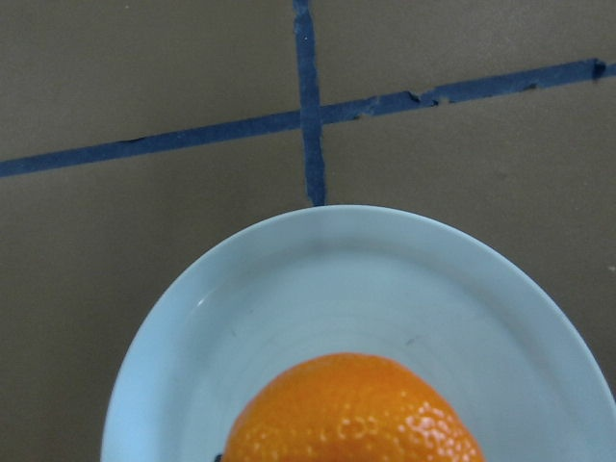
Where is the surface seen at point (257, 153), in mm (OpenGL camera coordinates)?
(-26, 38, -220)

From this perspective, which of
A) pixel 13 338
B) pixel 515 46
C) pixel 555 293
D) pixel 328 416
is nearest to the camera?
pixel 328 416

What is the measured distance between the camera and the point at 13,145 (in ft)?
0.841

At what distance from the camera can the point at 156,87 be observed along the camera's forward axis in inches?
9.58

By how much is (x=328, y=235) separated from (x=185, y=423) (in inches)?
4.04

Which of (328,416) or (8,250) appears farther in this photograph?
(8,250)

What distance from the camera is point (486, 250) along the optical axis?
16.6 centimetres

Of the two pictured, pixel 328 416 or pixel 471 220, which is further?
pixel 471 220

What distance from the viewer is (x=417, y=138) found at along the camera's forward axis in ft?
0.668

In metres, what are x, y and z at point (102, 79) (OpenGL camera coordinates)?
(-0.118, 0.086, -0.253)

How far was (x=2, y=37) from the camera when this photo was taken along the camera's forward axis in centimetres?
28.1

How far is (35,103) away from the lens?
261 millimetres

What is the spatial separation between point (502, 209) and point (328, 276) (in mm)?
79

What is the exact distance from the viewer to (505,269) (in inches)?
6.45

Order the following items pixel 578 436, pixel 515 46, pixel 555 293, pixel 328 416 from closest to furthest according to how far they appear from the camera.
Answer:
pixel 328 416 < pixel 578 436 < pixel 555 293 < pixel 515 46

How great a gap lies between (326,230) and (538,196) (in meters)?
0.089

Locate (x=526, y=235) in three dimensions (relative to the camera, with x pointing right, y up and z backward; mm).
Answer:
(89, -2, -183)

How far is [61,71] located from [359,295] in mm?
219

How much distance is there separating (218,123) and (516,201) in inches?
5.78

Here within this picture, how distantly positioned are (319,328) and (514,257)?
0.282 ft

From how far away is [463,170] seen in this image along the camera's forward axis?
0.195 meters

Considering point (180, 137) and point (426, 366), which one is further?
point (180, 137)

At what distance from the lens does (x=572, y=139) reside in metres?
0.188
